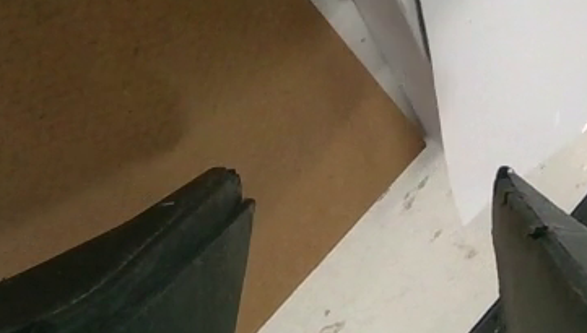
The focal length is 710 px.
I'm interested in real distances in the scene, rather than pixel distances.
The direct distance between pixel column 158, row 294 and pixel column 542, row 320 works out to 5 cm.
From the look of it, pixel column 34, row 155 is 15 cm from the camera.
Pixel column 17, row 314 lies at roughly 8 cm from the camera.
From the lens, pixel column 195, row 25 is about 15 cm away.
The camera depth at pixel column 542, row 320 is 10 cm.
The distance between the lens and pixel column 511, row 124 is 22 cm.
